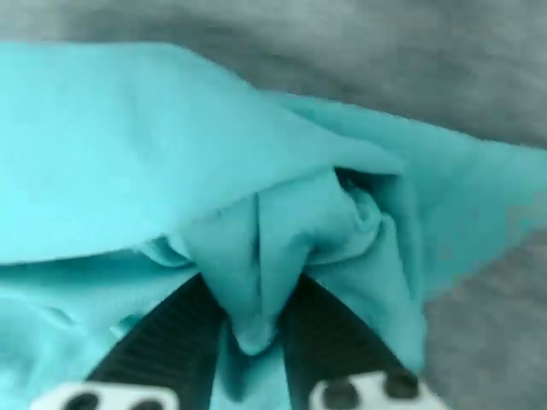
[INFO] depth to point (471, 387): 16.0 cm
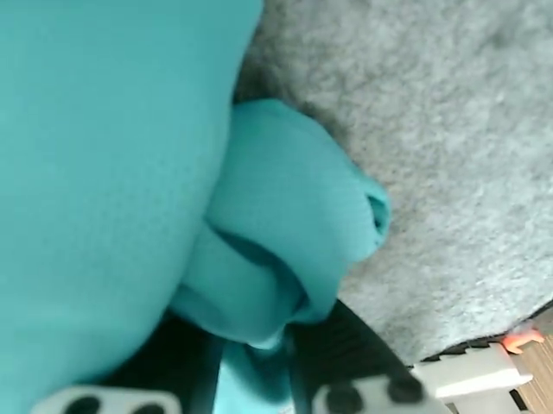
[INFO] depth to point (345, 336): 9.8 cm
